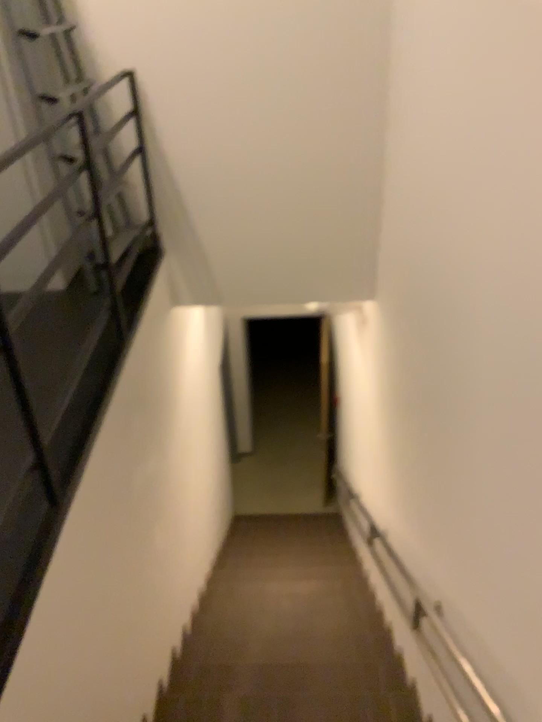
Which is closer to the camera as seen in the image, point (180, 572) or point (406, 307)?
point (406, 307)

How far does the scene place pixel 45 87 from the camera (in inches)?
112

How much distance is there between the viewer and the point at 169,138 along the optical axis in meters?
3.09

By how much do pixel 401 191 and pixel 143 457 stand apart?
5.45 feet

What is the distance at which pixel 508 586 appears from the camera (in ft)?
4.76

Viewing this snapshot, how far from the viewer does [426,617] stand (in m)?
2.31

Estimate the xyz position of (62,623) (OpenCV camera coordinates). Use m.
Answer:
(-0.59, 0.77, 1.73)

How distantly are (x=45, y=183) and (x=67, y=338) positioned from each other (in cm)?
65

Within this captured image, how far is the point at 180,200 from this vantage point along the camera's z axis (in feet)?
10.7

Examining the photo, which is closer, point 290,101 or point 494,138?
point 494,138

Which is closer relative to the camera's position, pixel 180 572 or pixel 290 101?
pixel 290 101

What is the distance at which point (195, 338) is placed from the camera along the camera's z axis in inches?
185

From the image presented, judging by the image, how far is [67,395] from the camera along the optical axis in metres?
2.13

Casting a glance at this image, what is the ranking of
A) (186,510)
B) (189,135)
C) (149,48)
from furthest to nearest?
(186,510) → (189,135) → (149,48)

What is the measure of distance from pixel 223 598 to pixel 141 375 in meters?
1.94

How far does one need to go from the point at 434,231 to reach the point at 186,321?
2.55 meters

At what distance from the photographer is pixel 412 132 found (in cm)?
227

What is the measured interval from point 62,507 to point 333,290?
7.03ft

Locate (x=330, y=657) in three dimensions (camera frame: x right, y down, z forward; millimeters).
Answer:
(312, 1568, 3154)

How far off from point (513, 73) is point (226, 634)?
316cm

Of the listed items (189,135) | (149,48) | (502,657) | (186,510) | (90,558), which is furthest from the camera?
(186,510)

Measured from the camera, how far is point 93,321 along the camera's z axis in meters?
2.62

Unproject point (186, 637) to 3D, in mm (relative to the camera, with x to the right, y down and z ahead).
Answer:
(-465, 1584, 3406)
